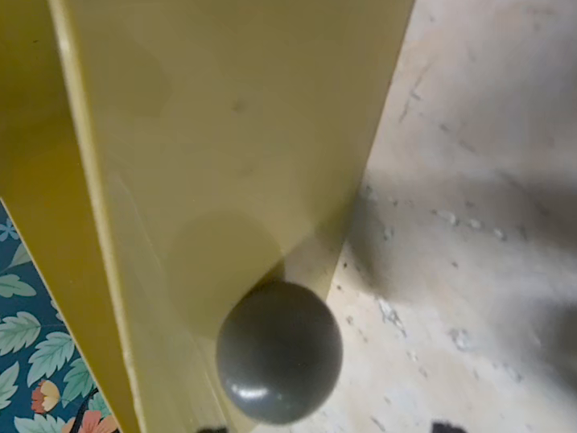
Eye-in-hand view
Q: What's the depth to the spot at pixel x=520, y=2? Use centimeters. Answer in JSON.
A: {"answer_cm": 7.3}
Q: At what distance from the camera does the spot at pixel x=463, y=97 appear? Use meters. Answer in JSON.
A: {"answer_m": 0.089}
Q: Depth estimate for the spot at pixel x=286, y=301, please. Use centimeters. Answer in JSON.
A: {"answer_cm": 11.8}
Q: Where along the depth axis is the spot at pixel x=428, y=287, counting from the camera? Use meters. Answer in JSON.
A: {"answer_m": 0.118}
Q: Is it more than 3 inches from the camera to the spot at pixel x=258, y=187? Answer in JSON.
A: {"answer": true}
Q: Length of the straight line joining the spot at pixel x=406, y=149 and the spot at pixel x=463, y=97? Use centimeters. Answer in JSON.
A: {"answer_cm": 1.9}
